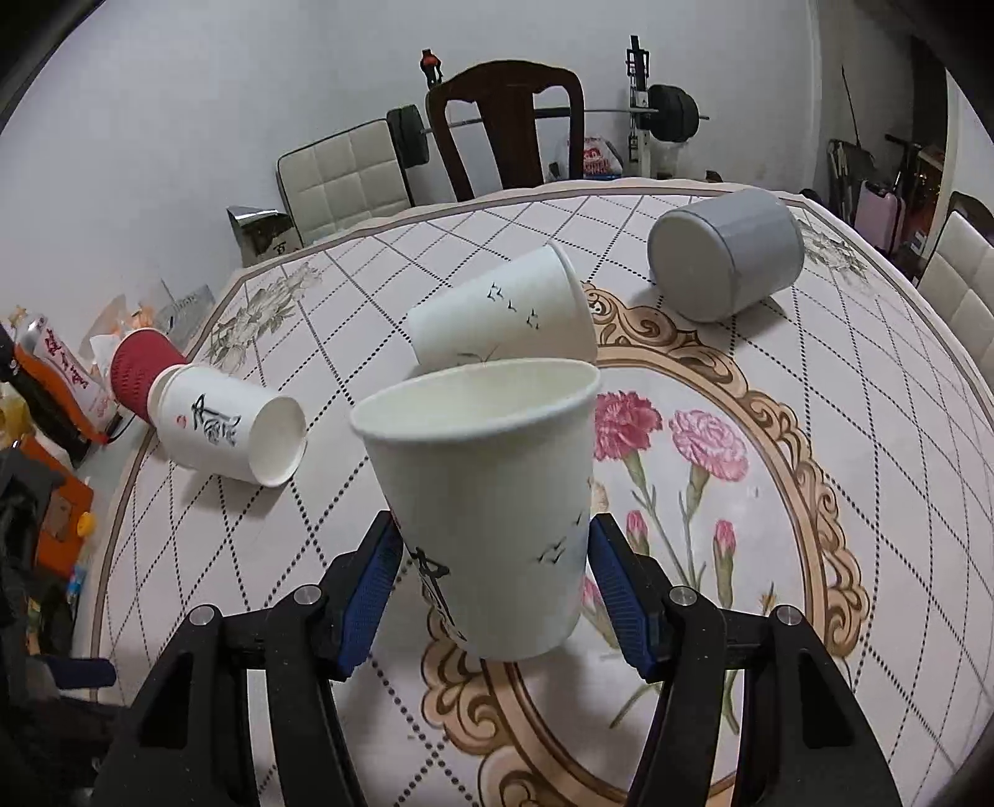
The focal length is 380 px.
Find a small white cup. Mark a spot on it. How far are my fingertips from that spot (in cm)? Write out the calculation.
Where the fingertips would meet: pixel (496, 527), depth ≈ 12.9 cm
Small white cup: pixel (503, 310), depth ≈ 17.4 cm
Forward = object depth − fingertip depth = 17.4 − 12.9 = 4.5 cm
Right of the fingertips ≈ 0.4 cm
Down from the fingertips ≈ -8.9 cm
Straight-line distance = √(forward² + right² + down²) = √(4.5² + 0.4² + (-8.9)²) = 10.0 cm
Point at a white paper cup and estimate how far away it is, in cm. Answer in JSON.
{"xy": [490, 496], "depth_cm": 7.8}
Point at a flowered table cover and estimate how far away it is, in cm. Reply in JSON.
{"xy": [807, 471], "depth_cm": 14.9}
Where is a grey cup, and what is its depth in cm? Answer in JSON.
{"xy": [724, 251], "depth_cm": 16.9}
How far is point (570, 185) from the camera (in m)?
0.400
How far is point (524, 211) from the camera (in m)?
0.370
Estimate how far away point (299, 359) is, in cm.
27.4
